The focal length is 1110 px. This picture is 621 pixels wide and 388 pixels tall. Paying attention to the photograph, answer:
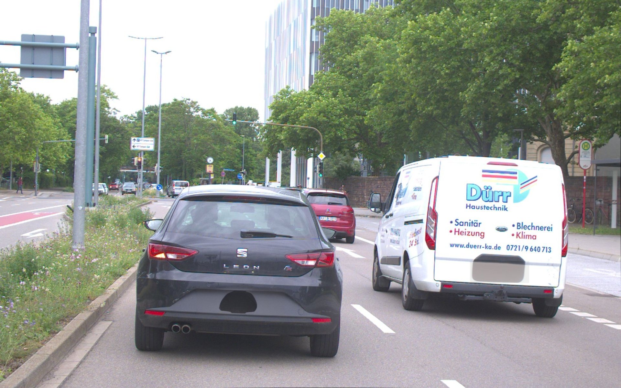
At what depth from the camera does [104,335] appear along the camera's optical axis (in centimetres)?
1041

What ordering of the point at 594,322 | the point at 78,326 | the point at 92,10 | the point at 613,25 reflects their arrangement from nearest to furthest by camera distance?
the point at 78,326 < the point at 594,322 < the point at 92,10 < the point at 613,25

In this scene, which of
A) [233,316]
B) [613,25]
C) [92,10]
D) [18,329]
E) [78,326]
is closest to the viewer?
[233,316]

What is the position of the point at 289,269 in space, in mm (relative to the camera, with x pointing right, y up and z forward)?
(-141, -595, 8333)

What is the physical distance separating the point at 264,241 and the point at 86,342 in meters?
2.40

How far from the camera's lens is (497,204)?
42.2 ft

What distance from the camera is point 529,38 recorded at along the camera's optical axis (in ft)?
151

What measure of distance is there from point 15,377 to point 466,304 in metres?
6.55

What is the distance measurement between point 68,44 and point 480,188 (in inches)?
1384

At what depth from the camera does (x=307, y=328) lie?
828 centimetres

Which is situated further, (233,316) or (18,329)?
(18,329)

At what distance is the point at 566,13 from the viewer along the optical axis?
49.2 metres

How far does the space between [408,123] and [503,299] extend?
173 ft

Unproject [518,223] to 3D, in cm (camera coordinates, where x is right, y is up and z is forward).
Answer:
(243, -38, 1285)

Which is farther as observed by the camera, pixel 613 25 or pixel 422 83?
pixel 422 83

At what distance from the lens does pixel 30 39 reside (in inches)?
1778

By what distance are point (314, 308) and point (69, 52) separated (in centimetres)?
3901

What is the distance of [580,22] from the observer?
4282 centimetres

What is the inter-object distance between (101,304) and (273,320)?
4426mm

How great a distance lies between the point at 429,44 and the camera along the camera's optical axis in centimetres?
4987

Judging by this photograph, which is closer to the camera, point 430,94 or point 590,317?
point 590,317

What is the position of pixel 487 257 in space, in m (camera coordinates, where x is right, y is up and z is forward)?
(2.08, -0.77, 12.82)

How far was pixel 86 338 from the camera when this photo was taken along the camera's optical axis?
990 cm
